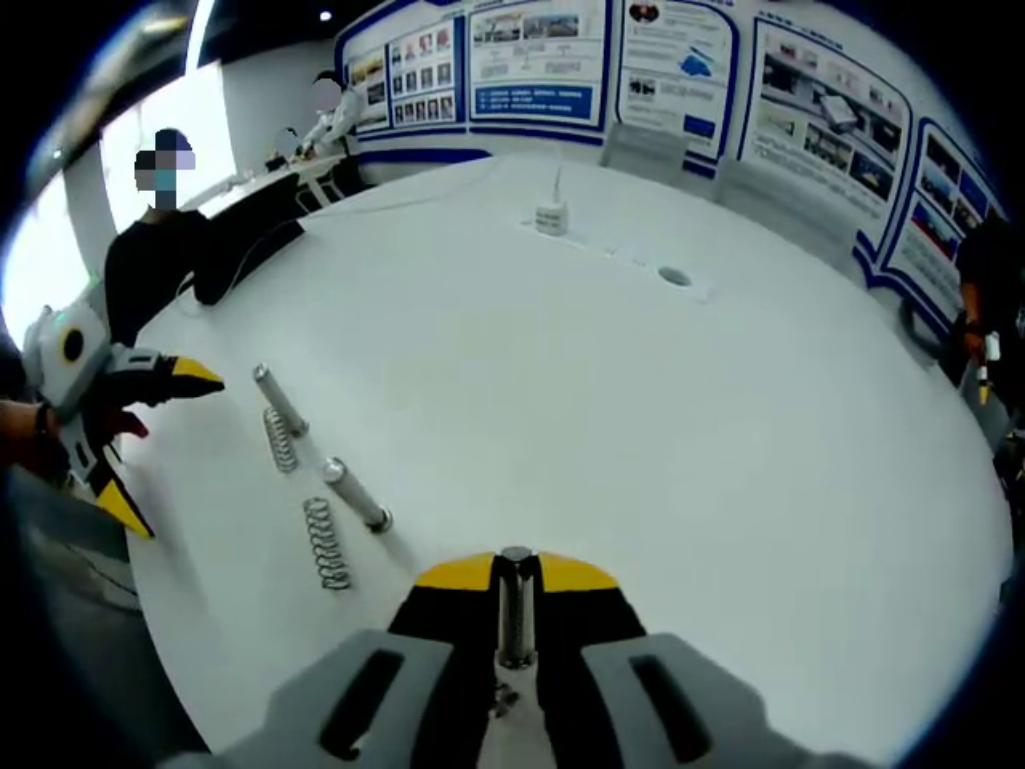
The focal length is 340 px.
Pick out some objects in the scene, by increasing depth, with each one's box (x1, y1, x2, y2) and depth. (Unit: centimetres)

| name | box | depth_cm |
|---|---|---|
| metal coil spring | [303, 497, 351, 591] | 14.1 |
| metal coil spring | [263, 407, 298, 473] | 18.3 |
| white power adapter | [535, 163, 569, 237] | 37.3 |
| gray chair | [601, 122, 689, 189] | 130.5 |
| gray chair | [295, 186, 322, 215] | 156.0 |
| gray chair | [316, 171, 346, 203] | 162.6 |

